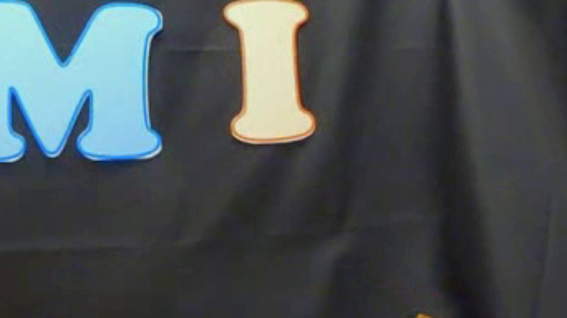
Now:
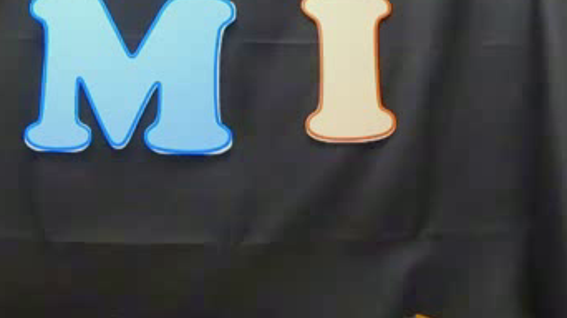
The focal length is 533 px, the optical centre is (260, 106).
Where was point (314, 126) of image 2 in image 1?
[238, 129]
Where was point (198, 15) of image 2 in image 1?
[126, 24]
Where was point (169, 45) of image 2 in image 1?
[99, 54]
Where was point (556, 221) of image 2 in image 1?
[470, 210]
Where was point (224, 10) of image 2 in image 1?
[152, 19]
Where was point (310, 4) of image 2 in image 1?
[233, 11]
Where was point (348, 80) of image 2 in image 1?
[270, 84]
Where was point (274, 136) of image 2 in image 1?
[201, 139]
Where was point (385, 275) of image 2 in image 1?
[312, 267]
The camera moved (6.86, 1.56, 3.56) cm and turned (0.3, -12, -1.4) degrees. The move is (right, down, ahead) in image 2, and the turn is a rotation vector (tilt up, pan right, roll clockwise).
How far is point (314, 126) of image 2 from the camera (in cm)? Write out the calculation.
Same point in image 1: (238, 129)
Lens distortion: small
Corrected for the turn = (238, 129) rotated by (-0.3, 12, 1.4) degrees = (350, 133)
Shift in x = 350 - 314 = 36 px
Pixels from centre = 350 - 260 = 90 px
Depth = (focal length · move right - pixels from centre · move ahead) / shift = (533 · 6.86 - 90 · 3.56) / 36 = (3656.38 - 320.4) / 36 = 3335.98 / 36 = 92.7 cm
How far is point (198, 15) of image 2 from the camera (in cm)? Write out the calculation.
Same point in image 1: (126, 24)
Lens distortion: too large to triangulate
Depth by eye ≈ 92.7 cm
